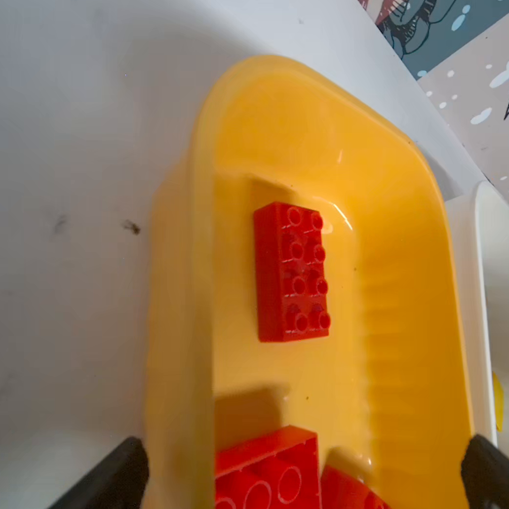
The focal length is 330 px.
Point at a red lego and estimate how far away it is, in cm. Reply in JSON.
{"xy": [286, 225], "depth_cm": 16.3}
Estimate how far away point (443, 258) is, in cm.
19.3
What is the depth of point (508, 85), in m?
0.409
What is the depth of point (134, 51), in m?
0.143
